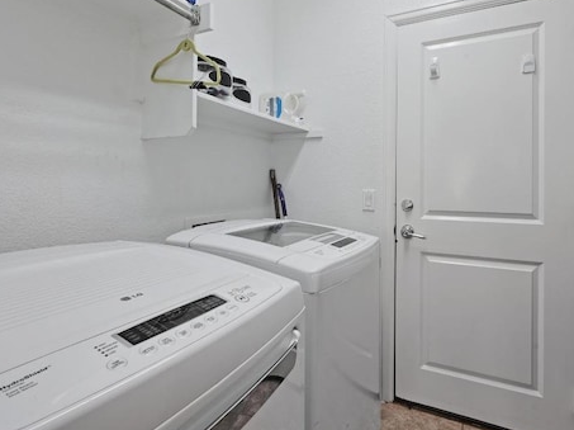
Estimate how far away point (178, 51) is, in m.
1.140
